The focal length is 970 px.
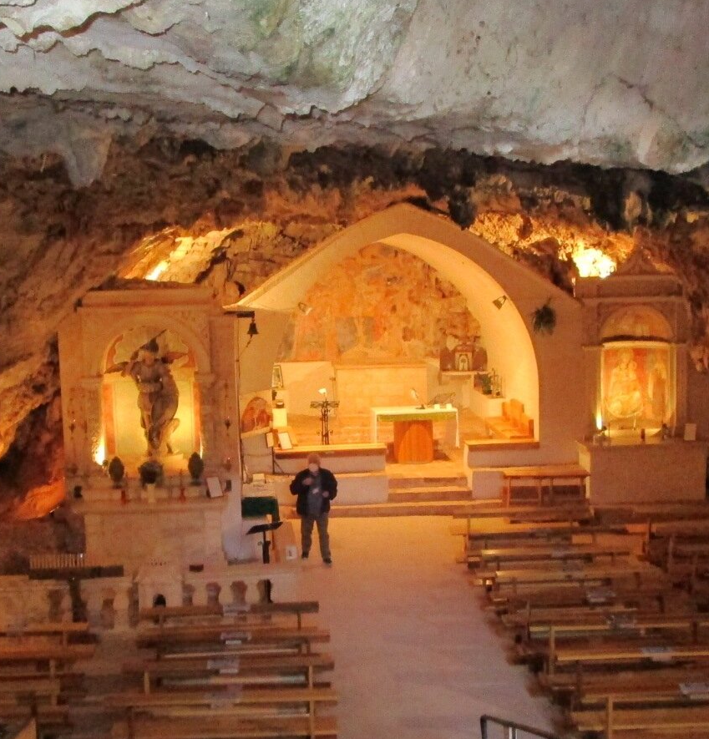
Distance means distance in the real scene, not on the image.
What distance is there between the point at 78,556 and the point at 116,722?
15.0 ft

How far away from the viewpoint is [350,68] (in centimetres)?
434

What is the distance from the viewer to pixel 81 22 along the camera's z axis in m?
3.78

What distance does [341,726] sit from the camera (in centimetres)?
876

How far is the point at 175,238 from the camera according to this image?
17117mm

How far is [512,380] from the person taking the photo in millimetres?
19565

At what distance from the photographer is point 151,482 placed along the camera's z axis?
1408 centimetres

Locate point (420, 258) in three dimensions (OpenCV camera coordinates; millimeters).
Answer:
(1449, -2442, 21446)

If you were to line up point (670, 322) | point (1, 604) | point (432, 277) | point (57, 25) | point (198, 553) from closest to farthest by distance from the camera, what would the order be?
point (57, 25) → point (1, 604) → point (198, 553) → point (670, 322) → point (432, 277)

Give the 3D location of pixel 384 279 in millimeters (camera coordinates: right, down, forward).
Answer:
(687, -2066, 22330)

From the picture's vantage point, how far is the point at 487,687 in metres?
9.53

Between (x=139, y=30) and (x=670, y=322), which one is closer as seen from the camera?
(x=139, y=30)

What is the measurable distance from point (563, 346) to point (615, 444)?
2.04 meters

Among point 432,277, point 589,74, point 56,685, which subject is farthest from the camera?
point 432,277

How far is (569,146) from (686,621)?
5.63 metres

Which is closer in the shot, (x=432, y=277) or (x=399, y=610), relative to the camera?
(x=399, y=610)

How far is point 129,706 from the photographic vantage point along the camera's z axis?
752cm

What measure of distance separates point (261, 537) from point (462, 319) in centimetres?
944

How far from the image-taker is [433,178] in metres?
12.8

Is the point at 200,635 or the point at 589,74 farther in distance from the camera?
the point at 200,635

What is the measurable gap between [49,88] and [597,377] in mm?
13954

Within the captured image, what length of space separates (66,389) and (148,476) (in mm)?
1877

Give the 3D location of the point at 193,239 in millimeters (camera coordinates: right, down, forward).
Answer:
(-2977, -2404, 17920)
